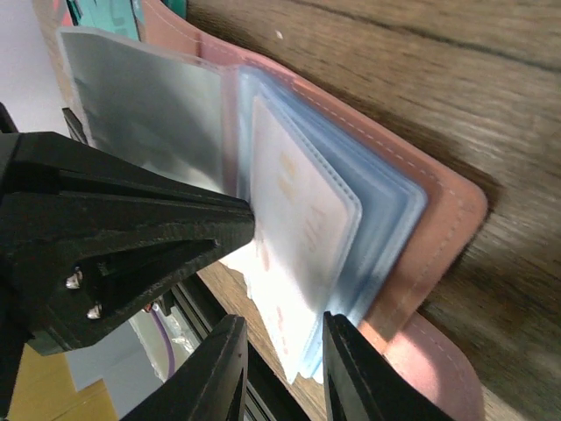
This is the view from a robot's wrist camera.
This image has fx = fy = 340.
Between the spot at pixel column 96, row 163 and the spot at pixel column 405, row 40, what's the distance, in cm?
10.0
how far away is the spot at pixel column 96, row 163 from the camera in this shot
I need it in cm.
11.4
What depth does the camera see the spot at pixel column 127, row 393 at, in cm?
322.0
